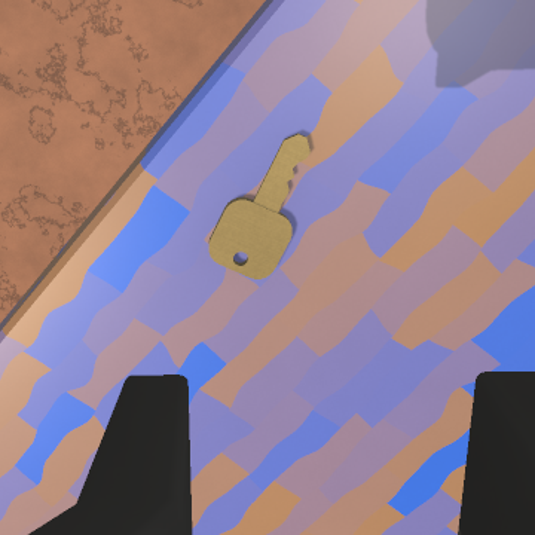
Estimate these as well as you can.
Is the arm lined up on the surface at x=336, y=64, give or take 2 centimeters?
No.

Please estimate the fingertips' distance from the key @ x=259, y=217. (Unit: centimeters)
~12.0 centimeters.

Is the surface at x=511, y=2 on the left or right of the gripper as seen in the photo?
Right.

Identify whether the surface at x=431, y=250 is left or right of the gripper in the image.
Right.

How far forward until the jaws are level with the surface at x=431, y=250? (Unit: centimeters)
~12.2 centimeters.

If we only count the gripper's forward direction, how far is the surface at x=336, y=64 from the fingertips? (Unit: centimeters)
~12.2 centimeters.

